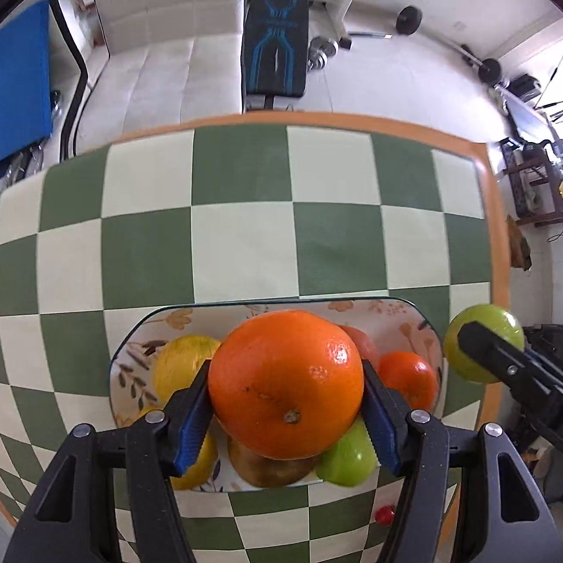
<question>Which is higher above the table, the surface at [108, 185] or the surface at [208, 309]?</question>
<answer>the surface at [208, 309]</answer>
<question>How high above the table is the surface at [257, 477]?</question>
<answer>2.4 inches</answer>
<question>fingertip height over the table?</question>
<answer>2.7 inches</answer>
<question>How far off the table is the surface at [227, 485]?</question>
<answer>1.0 inches</answer>
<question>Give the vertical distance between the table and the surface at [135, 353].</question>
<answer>0.8 inches</answer>
